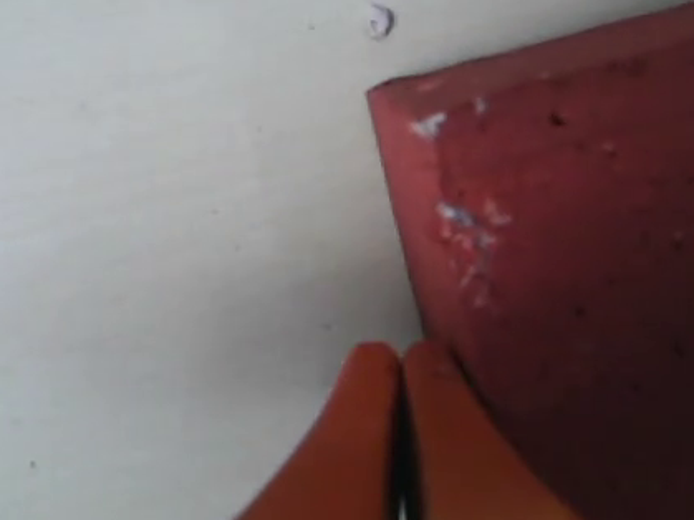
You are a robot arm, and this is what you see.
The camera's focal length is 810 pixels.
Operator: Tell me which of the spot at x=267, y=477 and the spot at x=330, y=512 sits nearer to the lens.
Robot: The spot at x=330, y=512.
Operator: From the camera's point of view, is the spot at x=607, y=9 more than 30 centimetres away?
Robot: No.
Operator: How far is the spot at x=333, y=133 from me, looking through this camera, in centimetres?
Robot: 14.2 centimetres.
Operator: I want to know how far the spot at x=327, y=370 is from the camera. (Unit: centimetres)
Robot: 15.2 centimetres.
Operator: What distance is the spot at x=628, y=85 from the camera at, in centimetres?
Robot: 9.7 centimetres.
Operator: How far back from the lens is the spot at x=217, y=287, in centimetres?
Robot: 14.6 centimetres.
